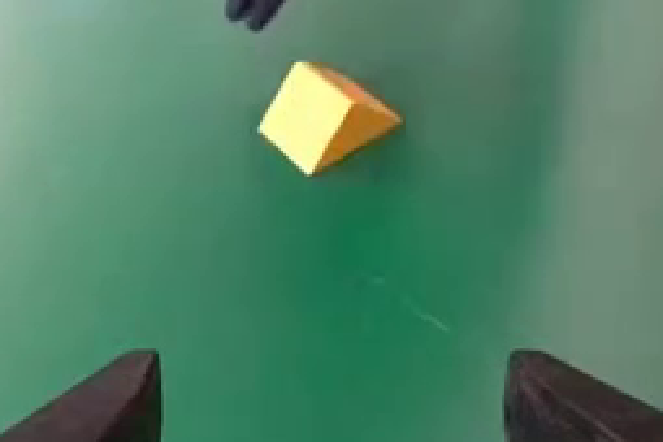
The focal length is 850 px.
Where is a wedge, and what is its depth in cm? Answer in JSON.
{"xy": [323, 115], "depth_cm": 26.9}
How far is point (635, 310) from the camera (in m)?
0.226
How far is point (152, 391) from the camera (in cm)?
9.6
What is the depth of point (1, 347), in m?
0.250
